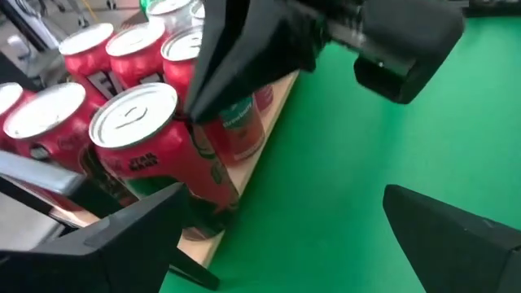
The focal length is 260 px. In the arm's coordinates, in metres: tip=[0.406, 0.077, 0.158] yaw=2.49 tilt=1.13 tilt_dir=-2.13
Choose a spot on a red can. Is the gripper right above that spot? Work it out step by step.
Red can: at (155, 146)
Spot straight below the gripper: below the picture
Gap right in the picture: about -0.075 m
Gap up in the picture: about 0.046 m
Picture right, in the arm's axes = (cos(yaw), sin(yaw)) = (cos(2.49), sin(2.49)) = (-0.795, 0.606)
Picture up, in the arm's axes = (-sin(yaw), cos(yaw)) = (-0.606, -0.795)
Move = gap right * picture right + gap up * picture up = -0.075 * (-0.795, 0.606) + 0.046 * (-0.606, -0.795) = (0.032, -0.082) m
New position = tip + move = (0.406, 0.077) + (0.032, -0.082) = (0.438, -0.005) m
Distance to move = sqrt(0.032^2 + (-0.082)^2) = 0.088 m
Lined up (within 0.02 m)? 0.088 >= 0.02, so no
